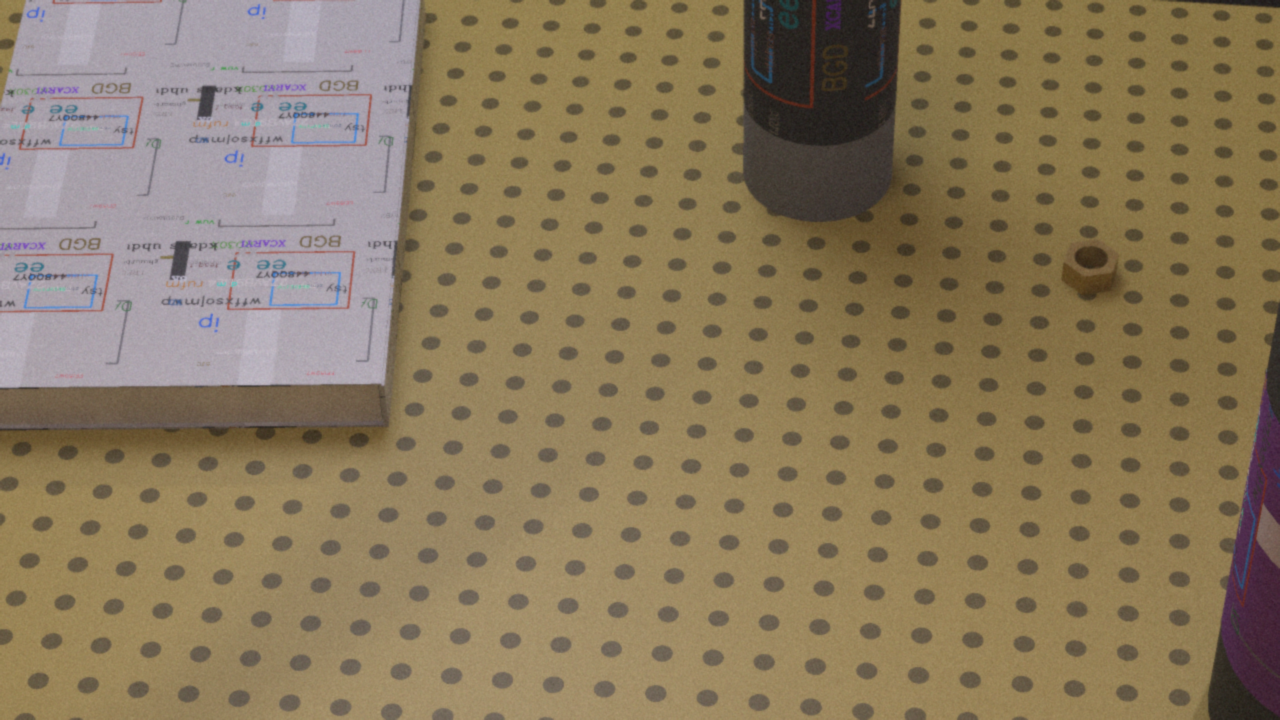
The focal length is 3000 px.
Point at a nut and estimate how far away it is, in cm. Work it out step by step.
Location: (1091, 257)
Opposite edges: (1063, 264), (1116, 269)
Size in the image = √((1116 − 1063)² + (269 − 264)²) = 53 px
True size ≈ 2.1 cm
Depth = focal length × true size ÷ size in the image = 3000 × 2.1 ÷ 53 = 118.9 cm
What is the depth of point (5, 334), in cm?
111.8
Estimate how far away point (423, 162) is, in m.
1.216
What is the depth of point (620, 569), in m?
1.060
